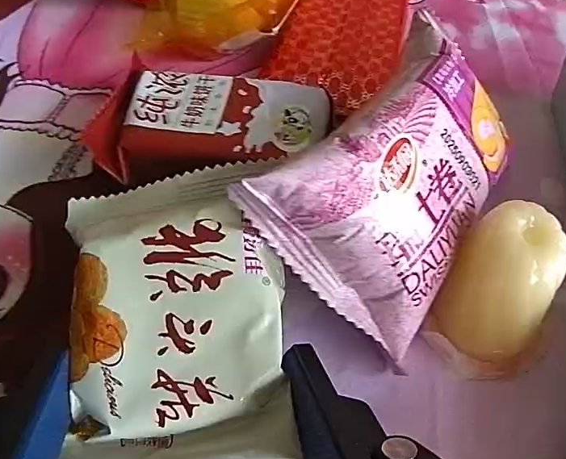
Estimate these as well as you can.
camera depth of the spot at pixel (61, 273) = 14.1 cm.
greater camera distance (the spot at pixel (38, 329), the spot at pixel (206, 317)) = The spot at pixel (38, 329).
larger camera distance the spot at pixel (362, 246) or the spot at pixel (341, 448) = The spot at pixel (362, 246).
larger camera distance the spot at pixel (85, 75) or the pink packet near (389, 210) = The spot at pixel (85, 75).
